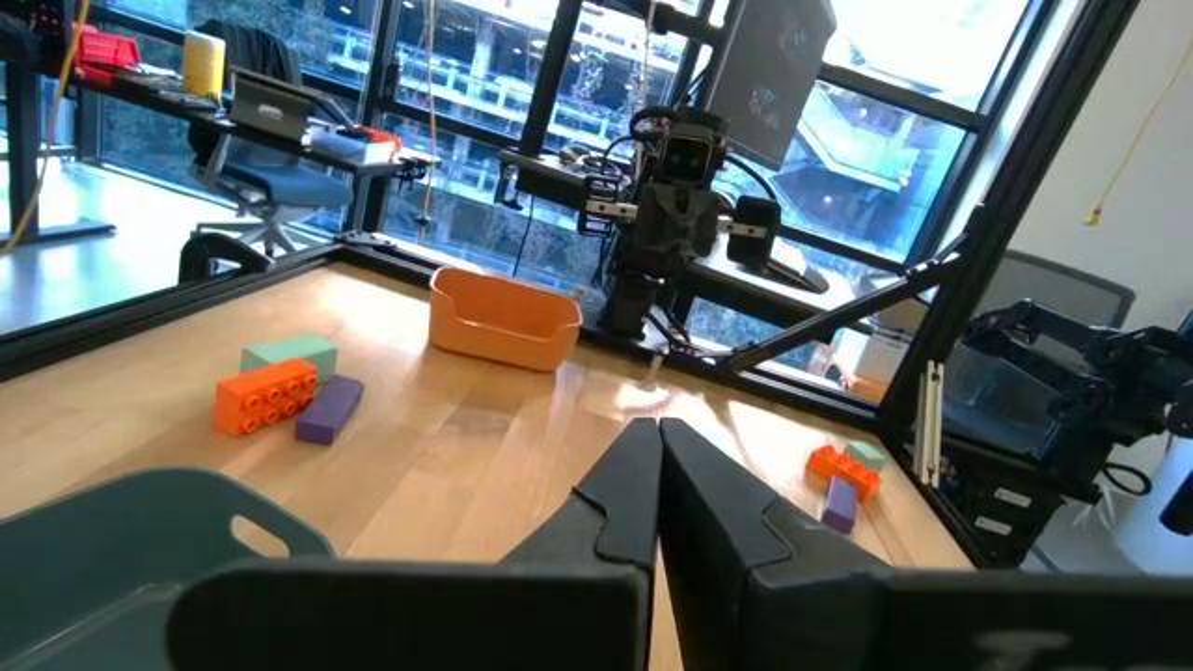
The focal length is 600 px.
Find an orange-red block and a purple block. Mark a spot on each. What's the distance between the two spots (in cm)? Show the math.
Orange-red block: pixel (267, 394), depth ≈ 39.6 cm
Purple block: pixel (325, 418), depth ≈ 41.3 cm
Difference in the image plane ≈ 3.6 cm
Depth difference = 41.3 − 39.6 = 1.7 cm
Straight-line distance = √(difference in the image plane² + depth difference²) = √(3.6² + 1.7²) = 4.0 cm
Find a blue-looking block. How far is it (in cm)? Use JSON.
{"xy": [308, 347], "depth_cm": 45.8}
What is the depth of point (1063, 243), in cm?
278.1
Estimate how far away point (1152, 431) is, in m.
0.730
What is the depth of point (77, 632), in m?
0.240
